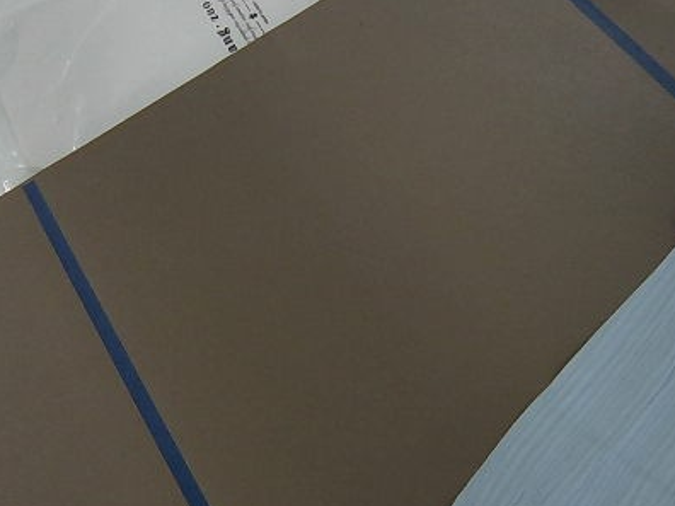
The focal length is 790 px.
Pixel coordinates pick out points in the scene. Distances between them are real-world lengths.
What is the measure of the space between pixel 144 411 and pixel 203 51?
1.225 feet

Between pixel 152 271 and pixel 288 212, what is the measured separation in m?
0.099

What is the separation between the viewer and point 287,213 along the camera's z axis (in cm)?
53.6

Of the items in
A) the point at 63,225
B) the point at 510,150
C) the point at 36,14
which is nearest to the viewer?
the point at 510,150

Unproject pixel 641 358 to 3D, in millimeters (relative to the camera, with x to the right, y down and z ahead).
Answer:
(177, 62, 454)

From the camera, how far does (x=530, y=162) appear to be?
521 mm

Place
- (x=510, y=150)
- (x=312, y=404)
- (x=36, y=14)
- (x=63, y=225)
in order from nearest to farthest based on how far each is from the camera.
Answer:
1. (x=312, y=404)
2. (x=510, y=150)
3. (x=63, y=225)
4. (x=36, y=14)

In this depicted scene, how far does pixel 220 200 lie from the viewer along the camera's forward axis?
549 millimetres

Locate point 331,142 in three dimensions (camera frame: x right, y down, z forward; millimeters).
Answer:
(-4, -77, 555)

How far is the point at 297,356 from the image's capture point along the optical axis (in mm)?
493

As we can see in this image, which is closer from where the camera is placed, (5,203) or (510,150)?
(510,150)

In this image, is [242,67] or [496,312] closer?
[496,312]

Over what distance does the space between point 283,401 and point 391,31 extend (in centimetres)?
28.2

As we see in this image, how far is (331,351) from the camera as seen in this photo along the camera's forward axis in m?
0.490

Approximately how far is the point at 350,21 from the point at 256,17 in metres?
0.177

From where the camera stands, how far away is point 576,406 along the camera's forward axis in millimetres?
449

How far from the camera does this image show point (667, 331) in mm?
458

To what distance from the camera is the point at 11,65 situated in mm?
772

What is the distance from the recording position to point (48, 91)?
0.751 m

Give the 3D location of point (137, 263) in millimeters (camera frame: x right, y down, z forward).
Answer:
(-134, 7, 540)

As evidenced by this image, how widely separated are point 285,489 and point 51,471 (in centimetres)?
14.7

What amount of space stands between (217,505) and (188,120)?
0.898 feet
